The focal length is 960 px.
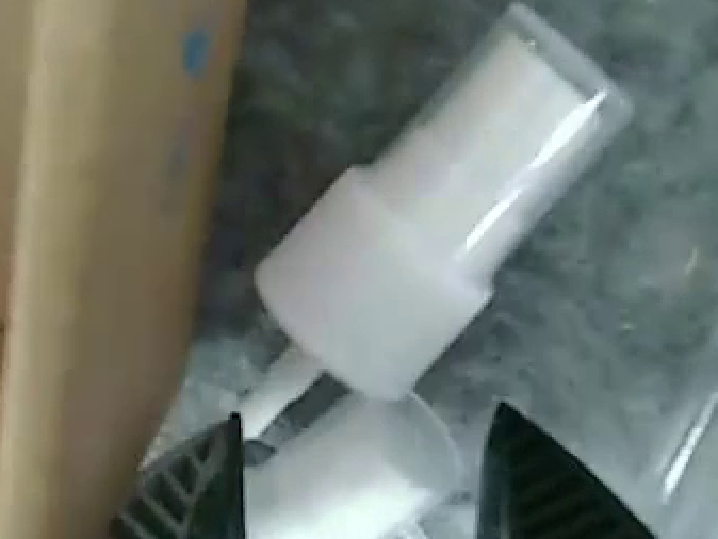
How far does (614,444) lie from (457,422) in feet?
0.075

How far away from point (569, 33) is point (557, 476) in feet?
0.174

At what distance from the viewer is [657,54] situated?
0.385ft

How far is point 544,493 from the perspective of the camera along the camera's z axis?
11.0 centimetres

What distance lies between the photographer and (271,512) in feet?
0.449

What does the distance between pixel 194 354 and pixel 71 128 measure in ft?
0.252

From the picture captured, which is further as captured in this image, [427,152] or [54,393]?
[427,152]

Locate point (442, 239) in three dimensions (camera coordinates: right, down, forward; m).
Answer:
(0.010, -0.003, 0.111)

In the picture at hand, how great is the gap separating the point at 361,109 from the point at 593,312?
0.137 ft

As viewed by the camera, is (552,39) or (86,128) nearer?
(86,128)

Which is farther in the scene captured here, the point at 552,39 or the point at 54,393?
the point at 552,39

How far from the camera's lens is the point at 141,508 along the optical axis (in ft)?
0.360

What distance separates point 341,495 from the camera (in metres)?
0.133

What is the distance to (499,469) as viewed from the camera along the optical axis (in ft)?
0.384

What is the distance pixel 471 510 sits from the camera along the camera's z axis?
14.7 centimetres

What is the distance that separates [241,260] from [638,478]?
0.065m

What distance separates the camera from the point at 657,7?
0.379 ft

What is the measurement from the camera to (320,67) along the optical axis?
124mm

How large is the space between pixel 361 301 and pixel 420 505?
0.124 feet

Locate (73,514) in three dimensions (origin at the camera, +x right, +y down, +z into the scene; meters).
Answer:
(-0.027, 0.023, 0.088)

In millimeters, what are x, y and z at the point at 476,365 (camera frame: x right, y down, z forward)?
(17, 14, 136)
